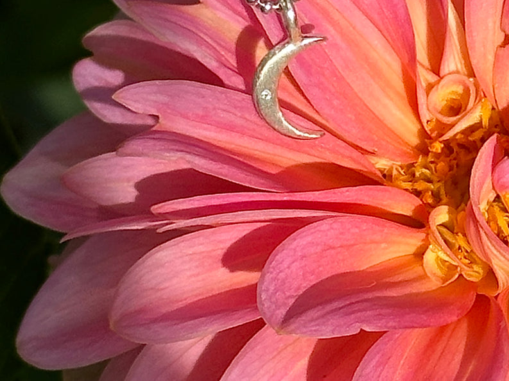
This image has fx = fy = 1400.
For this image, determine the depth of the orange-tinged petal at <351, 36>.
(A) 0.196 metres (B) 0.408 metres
(A)

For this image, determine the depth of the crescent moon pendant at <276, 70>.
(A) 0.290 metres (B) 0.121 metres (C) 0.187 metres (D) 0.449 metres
(C)

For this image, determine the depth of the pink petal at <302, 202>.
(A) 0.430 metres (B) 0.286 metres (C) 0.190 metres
(C)

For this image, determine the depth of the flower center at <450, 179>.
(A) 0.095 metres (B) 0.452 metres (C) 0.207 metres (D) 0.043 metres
(C)

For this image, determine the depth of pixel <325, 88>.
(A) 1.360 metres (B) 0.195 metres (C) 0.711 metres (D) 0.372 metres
(B)

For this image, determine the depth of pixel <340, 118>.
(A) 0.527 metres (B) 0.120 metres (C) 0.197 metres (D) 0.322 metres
(C)

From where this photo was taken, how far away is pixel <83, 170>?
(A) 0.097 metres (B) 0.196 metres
(B)

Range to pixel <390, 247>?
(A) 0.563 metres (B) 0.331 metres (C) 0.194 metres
(C)

